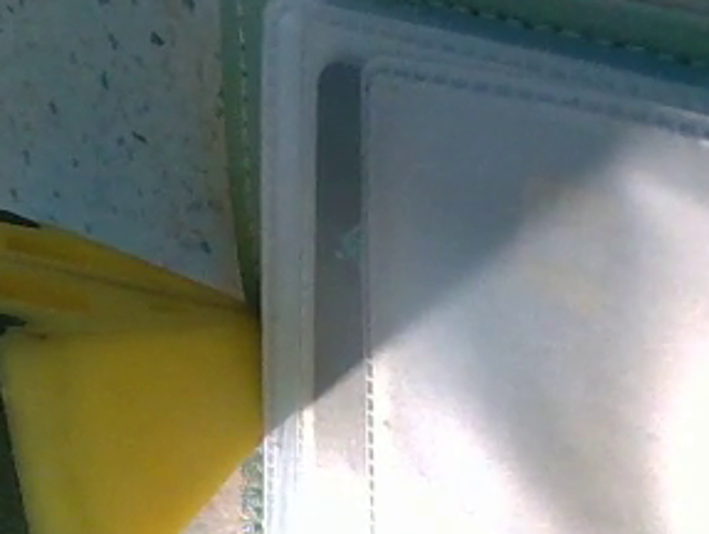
Tell me if the surface at (507, 144) is farther away than the surface at (164, 344). Yes or no?

No.

What's the depth to the surface at (601, 394)? Answer in centimetres. No need to be exact. Leave out the unit.

9

depth of the surface at (30, 520)
Answer in centimetres. No need to be exact. Leave out the unit.

10

I'd like the distance from the camera to the surface at (272, 38). Answer in centimetres. No need to be exact. Leave out the unit.

10

What's the depth of the surface at (460, 389) in this frame? Answer in centimetres. No need to be exact. Leave out the unit.

10

How far away does the surface at (394, 50) sit from the point where this was shot? Answer in centimetres. No need to be exact. Leave out the unit.

9

